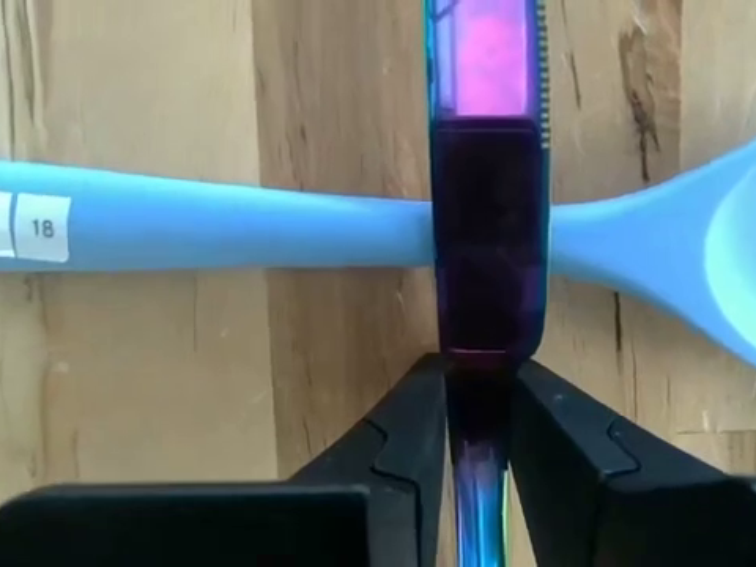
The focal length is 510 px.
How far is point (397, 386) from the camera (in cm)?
8.6
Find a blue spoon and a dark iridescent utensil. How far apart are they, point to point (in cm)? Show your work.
Blue spoon: at (200, 221), depth ≈ 9.3 cm
Dark iridescent utensil: at (487, 188), depth ≈ 8.2 cm
Offset across the image ≈ 5.1 cm
Depth offset = 9.3 - 8.2 = 1.1 cm
Total distance = sqrt(offset across the image^2 + depth offset^2) = sqrt(5.1^2 + 1.1^2) = 5.2 cm
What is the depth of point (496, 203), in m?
0.083
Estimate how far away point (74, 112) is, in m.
0.103
